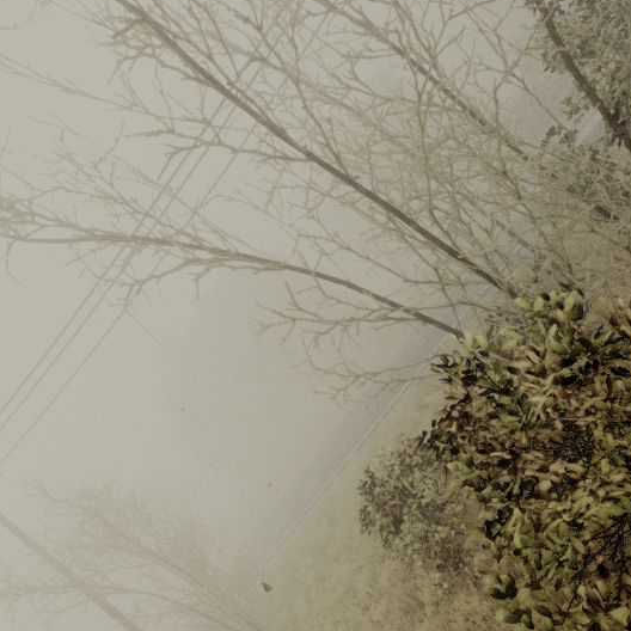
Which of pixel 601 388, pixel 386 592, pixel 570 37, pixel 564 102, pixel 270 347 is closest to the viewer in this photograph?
pixel 601 388

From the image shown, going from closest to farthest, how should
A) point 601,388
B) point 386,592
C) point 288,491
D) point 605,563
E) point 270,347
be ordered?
point 601,388
point 605,563
point 386,592
point 288,491
point 270,347

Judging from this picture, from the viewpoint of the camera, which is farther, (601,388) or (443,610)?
(443,610)

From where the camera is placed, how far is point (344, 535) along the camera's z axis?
41.6 feet

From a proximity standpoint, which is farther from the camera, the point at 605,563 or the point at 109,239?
the point at 109,239

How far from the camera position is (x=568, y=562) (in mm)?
3739

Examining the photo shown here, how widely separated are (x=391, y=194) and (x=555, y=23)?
1341 inches

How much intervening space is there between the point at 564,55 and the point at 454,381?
435 centimetres

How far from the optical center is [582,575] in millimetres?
3611

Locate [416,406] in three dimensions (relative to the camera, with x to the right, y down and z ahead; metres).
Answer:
(3.75, 3.41, 14.52)

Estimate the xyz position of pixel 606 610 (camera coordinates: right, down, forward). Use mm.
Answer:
(2293, 2326, 3146)

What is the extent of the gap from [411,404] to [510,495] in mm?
12283

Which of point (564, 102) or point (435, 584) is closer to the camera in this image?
point (435, 584)

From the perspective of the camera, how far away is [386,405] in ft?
60.1

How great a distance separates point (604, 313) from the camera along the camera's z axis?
10.0ft

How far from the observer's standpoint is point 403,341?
2439cm

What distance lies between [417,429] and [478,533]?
9.78 meters

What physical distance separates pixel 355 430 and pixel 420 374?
247 inches

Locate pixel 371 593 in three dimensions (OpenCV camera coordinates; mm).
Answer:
(1363, 6905, 9718)
